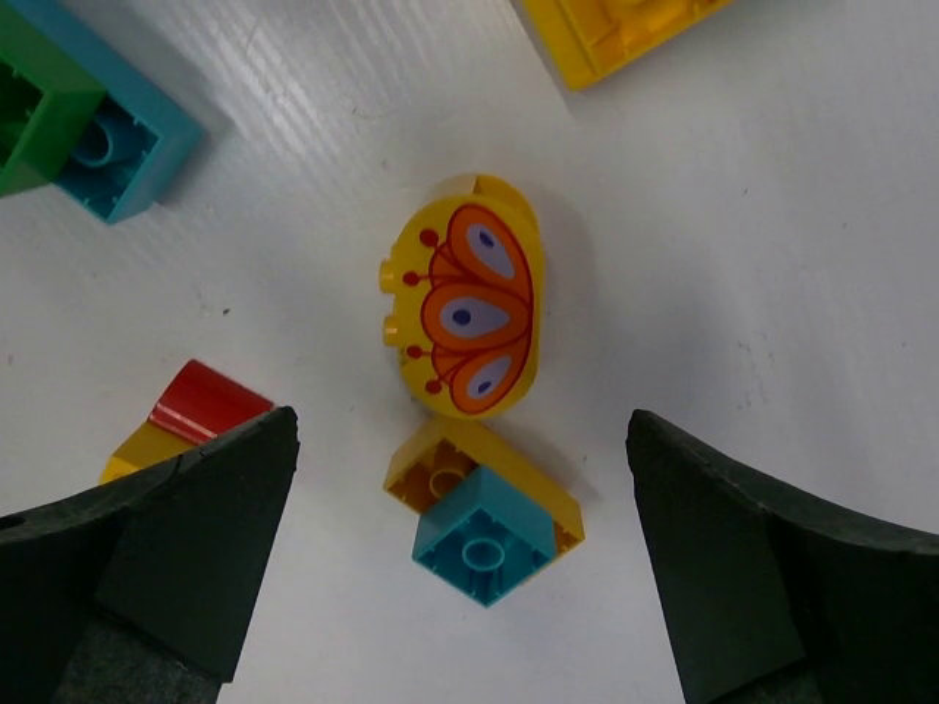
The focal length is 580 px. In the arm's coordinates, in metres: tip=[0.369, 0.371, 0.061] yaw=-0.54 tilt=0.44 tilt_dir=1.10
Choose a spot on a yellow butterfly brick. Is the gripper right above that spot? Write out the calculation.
Yellow butterfly brick: pixel (470, 302)
Spot straight below the gripper: (464, 398)
Error right in the image ~ 0.002 m
Error up in the image ~ 0.029 m
Image right, in the arm's axes = (cos(yaw), sin(yaw)) = (cos(-0.54), sin(-0.54)) = (0.858, -0.514)
Image up, in the arm's axes = (-sin(yaw), cos(yaw)) = (0.514, 0.858)
Move = error right * image right + error up * image up = 0.002 * (0.858, -0.514) + 0.029 * (0.514, 0.858) = (0.017, 0.024) m
Goal = tip + move = (0.369, 0.371) + (0.017, 0.024) = (0.386, 0.395) m
Length of the move = sqrt(0.017**2 + 0.024**2) = 0.029 m
Lined up (within 0.02 m)? 0.029 >= 0.02, so no
